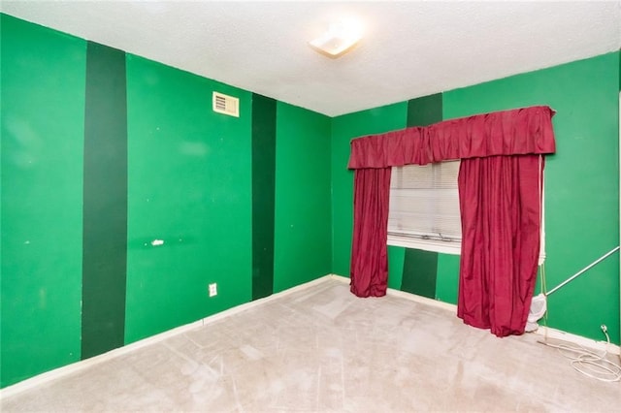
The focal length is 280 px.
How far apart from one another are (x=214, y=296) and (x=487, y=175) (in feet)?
9.38

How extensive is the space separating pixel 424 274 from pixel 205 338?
235 centimetres

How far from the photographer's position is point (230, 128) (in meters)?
2.79

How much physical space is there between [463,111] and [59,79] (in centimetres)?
339

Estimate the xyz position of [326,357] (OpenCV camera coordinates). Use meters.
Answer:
(0.12, 1.14, 2.08)

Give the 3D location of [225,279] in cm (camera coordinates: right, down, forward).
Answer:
(-86, 75, 280)

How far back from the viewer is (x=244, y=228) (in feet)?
9.68

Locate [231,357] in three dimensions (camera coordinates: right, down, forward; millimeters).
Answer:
(-596, 1138, 2076)

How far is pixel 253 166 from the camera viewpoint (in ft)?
9.89

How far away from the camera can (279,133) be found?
10.8 feet

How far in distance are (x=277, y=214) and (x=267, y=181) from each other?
1.38 feet

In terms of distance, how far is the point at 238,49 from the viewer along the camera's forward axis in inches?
82.0

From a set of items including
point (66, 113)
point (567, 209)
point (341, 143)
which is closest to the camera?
point (66, 113)

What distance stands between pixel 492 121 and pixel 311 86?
1736mm

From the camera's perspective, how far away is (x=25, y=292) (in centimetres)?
178

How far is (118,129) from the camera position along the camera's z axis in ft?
6.94

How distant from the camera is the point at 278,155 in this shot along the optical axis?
328 centimetres

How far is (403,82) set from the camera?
269 cm

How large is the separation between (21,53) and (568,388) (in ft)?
13.4

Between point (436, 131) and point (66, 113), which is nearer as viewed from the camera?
point (66, 113)

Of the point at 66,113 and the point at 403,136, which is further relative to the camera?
the point at 403,136

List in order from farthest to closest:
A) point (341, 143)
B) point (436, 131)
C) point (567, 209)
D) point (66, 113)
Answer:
point (341, 143) > point (436, 131) > point (567, 209) > point (66, 113)

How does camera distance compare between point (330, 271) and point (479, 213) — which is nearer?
point (479, 213)
